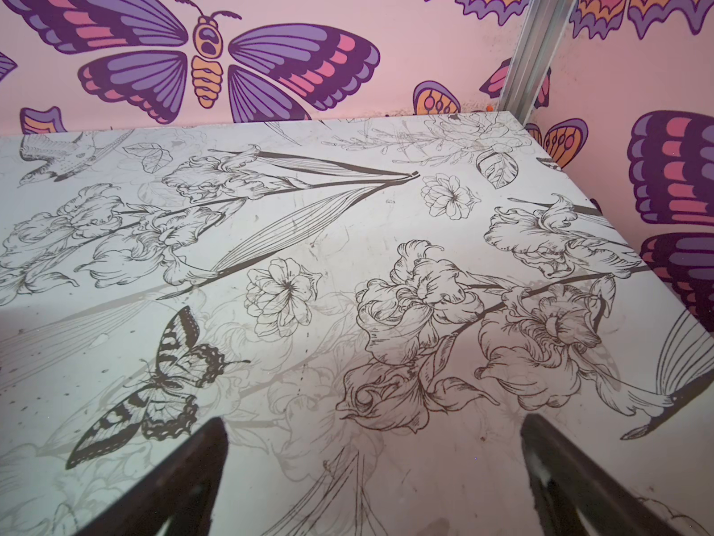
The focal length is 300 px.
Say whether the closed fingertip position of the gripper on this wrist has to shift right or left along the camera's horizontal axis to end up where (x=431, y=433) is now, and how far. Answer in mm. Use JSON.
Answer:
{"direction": "right", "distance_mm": 35}

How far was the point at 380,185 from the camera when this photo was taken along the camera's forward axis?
0.303 meters

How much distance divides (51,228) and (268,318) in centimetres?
21.1

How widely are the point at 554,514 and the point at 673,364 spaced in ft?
0.614

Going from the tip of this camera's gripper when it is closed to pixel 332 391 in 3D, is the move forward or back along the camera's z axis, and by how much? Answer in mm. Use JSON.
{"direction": "forward", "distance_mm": 86}

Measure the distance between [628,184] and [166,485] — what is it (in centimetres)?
40.3

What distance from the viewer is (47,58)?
1.111ft

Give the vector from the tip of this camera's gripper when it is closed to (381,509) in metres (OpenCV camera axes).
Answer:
(0.006, 0.059, 0.051)

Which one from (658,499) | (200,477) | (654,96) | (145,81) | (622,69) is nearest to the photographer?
(200,477)

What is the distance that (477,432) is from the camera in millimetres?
165

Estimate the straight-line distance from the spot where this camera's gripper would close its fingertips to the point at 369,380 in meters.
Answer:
0.090

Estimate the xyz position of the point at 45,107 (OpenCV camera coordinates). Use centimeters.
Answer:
(-35.8, -17.3, 36.8)

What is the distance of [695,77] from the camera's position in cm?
22.3

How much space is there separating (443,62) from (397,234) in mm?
270

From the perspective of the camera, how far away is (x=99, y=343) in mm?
202

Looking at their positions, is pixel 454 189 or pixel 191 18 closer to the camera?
pixel 454 189

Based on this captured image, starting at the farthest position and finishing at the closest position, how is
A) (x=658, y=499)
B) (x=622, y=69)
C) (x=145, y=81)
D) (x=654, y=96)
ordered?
(x=145, y=81)
(x=622, y=69)
(x=654, y=96)
(x=658, y=499)

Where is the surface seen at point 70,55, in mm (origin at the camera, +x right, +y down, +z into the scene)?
(-306, -212, 340)

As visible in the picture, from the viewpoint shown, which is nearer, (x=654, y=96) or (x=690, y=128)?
(x=690, y=128)

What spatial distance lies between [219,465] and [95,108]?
0.451 m

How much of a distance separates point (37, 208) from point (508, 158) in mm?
463

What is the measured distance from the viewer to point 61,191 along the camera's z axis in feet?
0.981

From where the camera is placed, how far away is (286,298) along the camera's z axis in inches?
8.75

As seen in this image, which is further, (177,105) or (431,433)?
(177,105)

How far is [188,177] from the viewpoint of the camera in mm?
312

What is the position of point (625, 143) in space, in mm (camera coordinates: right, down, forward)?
(270, -116, 283)

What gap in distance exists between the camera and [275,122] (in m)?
0.380
